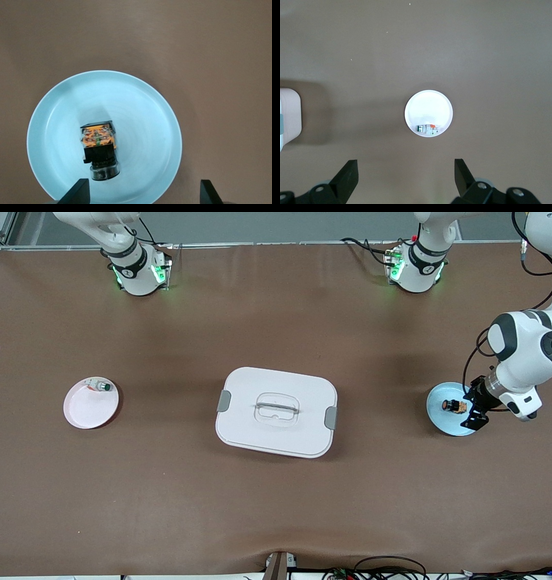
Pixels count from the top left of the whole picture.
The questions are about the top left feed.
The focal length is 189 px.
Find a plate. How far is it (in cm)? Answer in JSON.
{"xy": [146, 111], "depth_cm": 24.1}
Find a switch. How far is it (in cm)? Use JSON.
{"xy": [101, 151], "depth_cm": 21.8}
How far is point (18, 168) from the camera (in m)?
0.244
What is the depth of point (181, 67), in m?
0.240
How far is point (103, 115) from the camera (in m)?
0.240
